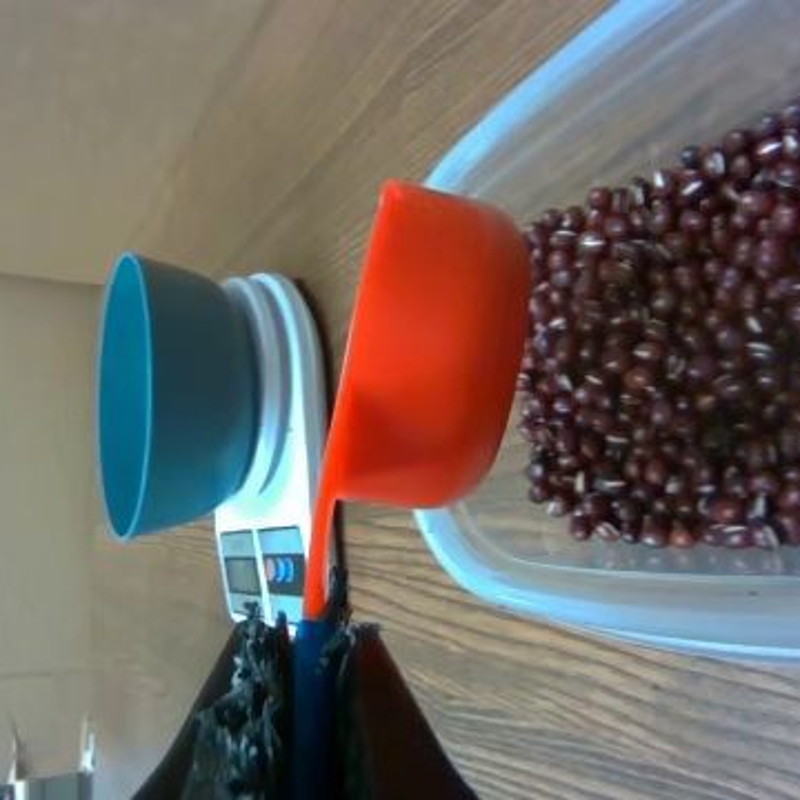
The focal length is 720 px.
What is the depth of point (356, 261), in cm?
38.6
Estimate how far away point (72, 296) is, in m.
1.168
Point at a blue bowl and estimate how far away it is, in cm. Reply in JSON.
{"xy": [174, 343], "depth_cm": 35.8}
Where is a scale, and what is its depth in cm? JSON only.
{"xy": [263, 514], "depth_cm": 43.1}
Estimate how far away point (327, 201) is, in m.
0.422
